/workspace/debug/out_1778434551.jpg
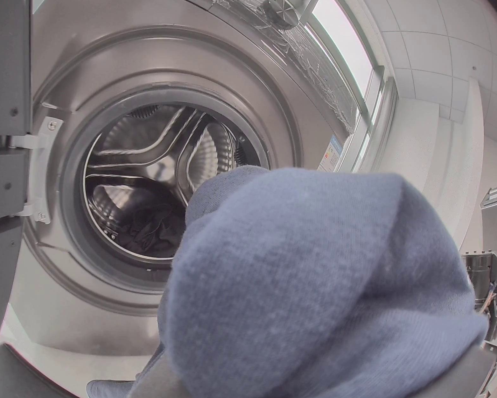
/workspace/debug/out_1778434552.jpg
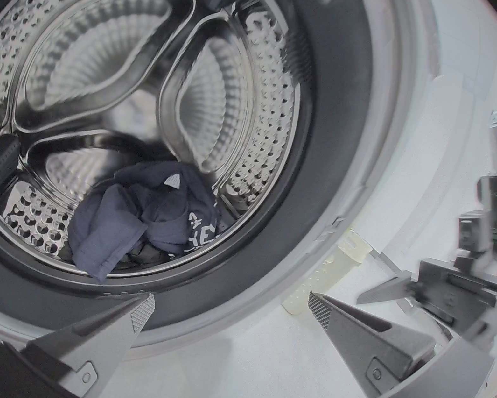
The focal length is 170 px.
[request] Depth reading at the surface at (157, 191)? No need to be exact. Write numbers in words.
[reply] twenty-three centimetres
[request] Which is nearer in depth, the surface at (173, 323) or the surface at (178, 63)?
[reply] the surface at (173, 323)
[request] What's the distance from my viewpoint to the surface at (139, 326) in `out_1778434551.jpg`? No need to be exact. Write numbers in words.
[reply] twenty-four centimetres
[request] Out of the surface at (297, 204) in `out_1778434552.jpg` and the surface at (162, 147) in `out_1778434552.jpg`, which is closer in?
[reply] the surface at (297, 204) in `out_1778434552.jpg`
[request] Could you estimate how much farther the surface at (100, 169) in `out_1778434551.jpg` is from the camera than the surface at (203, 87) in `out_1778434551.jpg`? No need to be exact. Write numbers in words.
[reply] seventeen centimetres
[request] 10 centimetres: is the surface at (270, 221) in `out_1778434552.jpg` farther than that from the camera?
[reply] yes
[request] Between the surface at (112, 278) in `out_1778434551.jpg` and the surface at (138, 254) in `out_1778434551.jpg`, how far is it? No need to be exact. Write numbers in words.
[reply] eight centimetres
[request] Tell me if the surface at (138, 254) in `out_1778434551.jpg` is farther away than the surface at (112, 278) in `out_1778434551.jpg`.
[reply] yes
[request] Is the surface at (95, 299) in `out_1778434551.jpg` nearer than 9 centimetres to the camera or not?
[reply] no
